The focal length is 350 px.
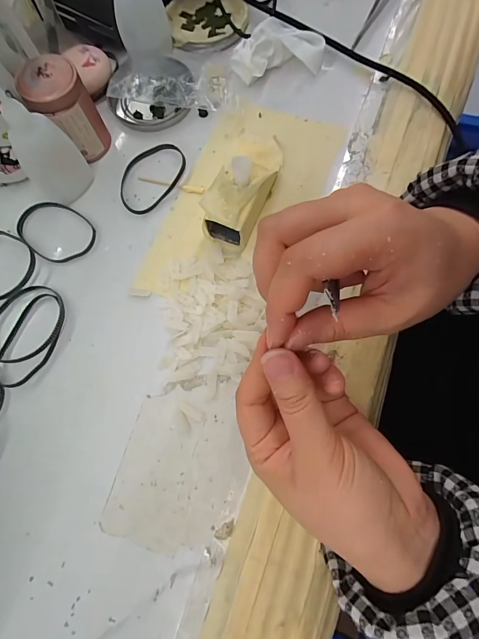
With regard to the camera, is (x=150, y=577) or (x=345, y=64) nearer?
(x=150, y=577)

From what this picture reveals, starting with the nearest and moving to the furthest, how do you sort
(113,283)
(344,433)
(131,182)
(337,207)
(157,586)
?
(337,207), (344,433), (157,586), (113,283), (131,182)

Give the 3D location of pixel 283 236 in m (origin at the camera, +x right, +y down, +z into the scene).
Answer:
(0.020, -0.038, 0.157)

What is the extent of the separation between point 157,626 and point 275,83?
42.6 cm

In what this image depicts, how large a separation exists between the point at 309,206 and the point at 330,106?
0.214 meters

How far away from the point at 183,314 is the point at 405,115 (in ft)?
0.842

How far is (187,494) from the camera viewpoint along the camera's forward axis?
0.232 meters

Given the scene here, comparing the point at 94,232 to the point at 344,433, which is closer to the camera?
the point at 344,433

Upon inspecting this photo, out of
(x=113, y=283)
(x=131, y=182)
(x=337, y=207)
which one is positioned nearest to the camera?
(x=337, y=207)

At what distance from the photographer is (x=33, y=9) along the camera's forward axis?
0.293 m

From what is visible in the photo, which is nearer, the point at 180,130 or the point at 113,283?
the point at 113,283

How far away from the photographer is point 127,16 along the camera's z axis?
0.307m

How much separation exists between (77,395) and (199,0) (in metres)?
0.396

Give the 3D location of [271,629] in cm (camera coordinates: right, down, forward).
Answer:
(1.9, 18.0, 20.3)

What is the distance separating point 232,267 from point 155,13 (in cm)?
24.7

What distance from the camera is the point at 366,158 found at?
295mm

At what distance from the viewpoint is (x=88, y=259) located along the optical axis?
11.14 inches

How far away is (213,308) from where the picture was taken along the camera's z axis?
0.258 m

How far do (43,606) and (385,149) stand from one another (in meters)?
0.414

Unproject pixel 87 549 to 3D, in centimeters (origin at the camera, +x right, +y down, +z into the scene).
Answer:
(-9.8, 14.9, 22.5)

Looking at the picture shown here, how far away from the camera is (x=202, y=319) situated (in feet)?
0.839

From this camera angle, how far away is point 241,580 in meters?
0.215

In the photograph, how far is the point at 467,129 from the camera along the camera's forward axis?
43.0 cm
